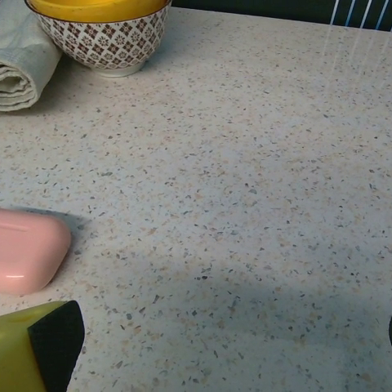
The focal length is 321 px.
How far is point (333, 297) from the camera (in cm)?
17.2
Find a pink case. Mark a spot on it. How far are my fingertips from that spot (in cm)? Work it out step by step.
Where the fingertips would meet: pixel (235, 318), depth ≈ 9.3 cm
Pink case: pixel (13, 249), depth ≈ 15.8 cm
Forward = object depth − fingertip depth = 15.8 − 9.3 = 6.5 cm
Right of the fingertips ≈ -11.0 cm
Down from the fingertips ≈ -1.0 cm
Total distance = √(forward² + right² + down²) = √(6.5² + (-11.0)² + (-1.0)²) = 12.8 cm
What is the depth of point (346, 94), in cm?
29.2
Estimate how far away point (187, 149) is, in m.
0.24
